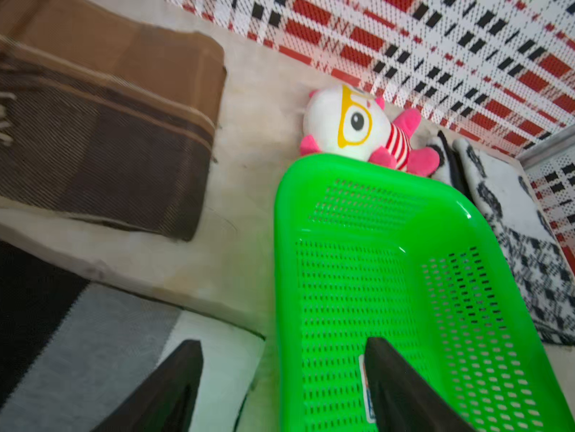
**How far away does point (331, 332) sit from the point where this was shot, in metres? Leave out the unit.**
0.262

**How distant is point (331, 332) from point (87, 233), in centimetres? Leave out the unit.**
25.5

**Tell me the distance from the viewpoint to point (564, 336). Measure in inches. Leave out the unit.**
15.0

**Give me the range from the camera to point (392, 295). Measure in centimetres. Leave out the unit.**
31.4

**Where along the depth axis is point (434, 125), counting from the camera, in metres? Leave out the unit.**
0.550

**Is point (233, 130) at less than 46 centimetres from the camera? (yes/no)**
yes

